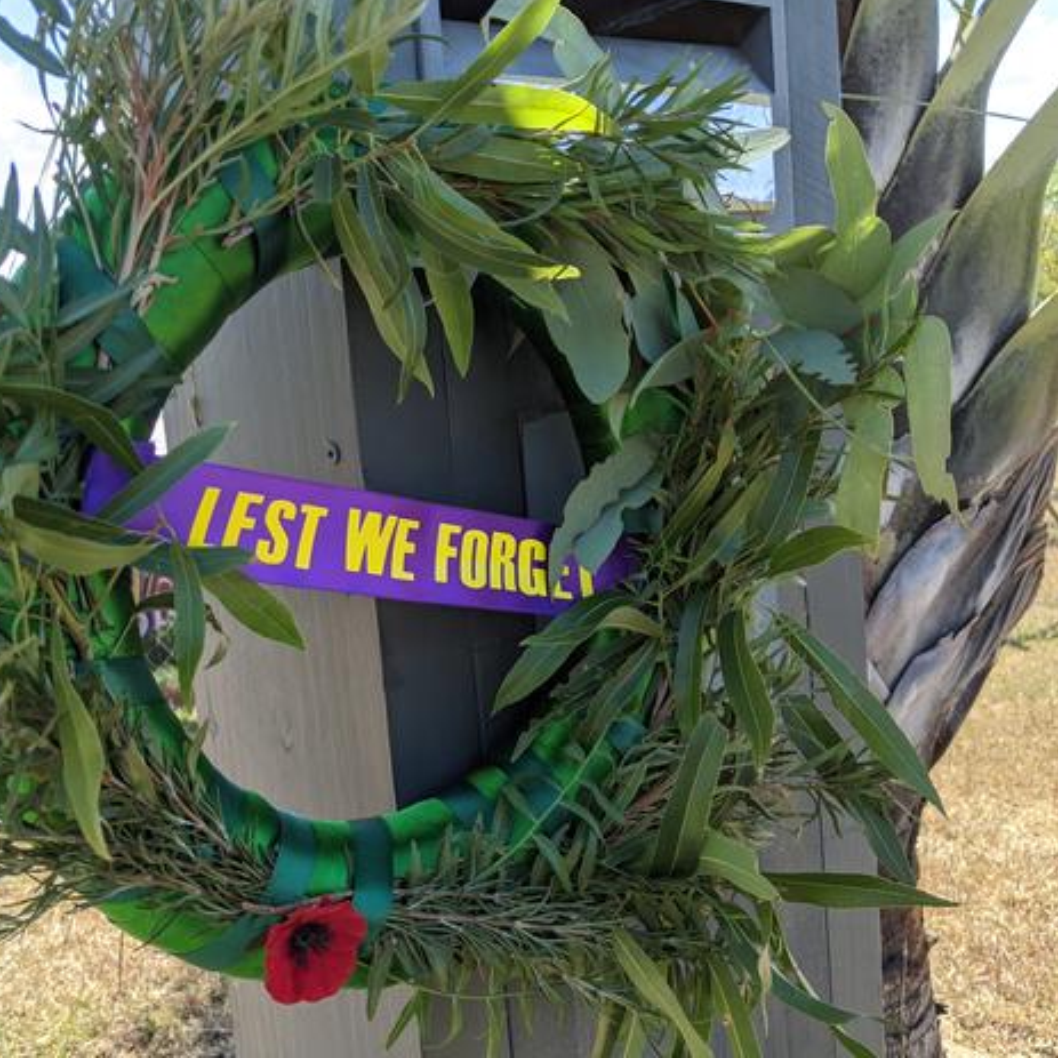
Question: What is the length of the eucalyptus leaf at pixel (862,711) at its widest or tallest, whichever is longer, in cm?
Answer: 12.2 cm end to end.

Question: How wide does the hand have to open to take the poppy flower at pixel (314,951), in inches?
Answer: Somewhere near 2.2 in.

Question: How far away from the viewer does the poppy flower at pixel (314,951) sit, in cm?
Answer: It's about 87.2 cm away.

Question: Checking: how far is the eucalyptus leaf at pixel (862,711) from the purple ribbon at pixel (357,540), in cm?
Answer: ~26.1 cm

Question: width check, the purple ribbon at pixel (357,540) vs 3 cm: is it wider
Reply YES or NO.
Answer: YES

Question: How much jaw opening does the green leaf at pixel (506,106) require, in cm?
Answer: Best guess: 1.9 cm.

